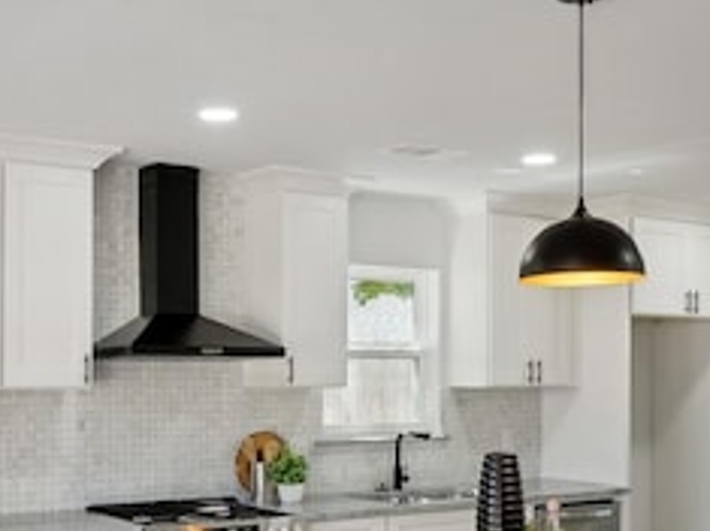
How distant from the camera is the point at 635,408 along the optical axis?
7.15m

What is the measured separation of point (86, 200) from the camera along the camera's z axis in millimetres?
4570

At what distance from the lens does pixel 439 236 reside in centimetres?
610

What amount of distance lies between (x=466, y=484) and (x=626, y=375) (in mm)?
1065

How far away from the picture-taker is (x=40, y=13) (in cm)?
287

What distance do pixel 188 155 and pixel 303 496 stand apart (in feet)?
5.74

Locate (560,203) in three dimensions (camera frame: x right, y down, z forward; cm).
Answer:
(111, -32, 615)

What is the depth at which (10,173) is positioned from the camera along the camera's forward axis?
4.37 meters

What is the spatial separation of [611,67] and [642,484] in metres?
4.30

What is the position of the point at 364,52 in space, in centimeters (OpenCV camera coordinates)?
(2, -61, 329)

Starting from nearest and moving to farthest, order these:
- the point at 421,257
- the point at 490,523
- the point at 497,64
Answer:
the point at 490,523, the point at 497,64, the point at 421,257

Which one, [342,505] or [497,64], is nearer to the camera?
[497,64]

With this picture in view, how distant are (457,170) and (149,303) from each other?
61.3 inches

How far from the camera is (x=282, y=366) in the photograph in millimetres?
5068

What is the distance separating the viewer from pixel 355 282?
581cm

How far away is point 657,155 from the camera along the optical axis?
487 centimetres

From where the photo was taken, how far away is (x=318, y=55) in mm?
3306

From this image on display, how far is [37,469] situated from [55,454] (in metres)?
0.10

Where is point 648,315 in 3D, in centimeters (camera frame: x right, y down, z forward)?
(162, 29, 623)

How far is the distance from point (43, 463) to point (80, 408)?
0.29 meters

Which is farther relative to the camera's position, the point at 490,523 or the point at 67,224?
the point at 67,224

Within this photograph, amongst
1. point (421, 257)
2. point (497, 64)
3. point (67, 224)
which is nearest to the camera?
point (497, 64)
